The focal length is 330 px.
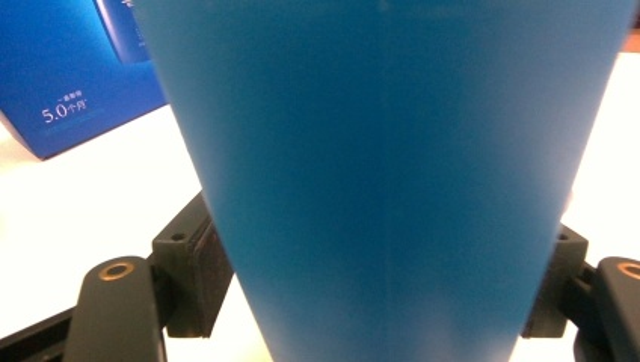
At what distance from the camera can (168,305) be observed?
7.1 centimetres

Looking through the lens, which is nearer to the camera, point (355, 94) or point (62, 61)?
point (355, 94)

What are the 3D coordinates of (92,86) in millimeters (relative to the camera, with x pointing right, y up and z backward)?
(-217, 90, -313)

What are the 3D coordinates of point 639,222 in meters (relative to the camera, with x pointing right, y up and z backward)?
(0.173, -0.023, -0.177)

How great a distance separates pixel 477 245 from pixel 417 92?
2.6 cm

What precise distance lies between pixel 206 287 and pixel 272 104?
0.169 feet

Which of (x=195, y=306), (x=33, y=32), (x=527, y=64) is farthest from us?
(x=33, y=32)

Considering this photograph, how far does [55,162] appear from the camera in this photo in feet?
1.012

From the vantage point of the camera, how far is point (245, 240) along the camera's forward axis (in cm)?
5.7

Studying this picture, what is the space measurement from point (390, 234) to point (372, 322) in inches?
0.78

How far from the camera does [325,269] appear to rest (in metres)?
0.053

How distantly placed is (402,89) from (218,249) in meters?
0.059

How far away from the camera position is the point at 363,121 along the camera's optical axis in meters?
0.039

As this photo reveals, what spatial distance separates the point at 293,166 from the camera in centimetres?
4.4

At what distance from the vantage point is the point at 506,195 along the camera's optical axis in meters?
0.045

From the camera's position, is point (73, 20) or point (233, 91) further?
point (73, 20)

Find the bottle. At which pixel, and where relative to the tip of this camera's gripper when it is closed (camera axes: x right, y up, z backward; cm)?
[385, 174], offset (0.0, 0.7, 7.0)

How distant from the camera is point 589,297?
0.213 feet
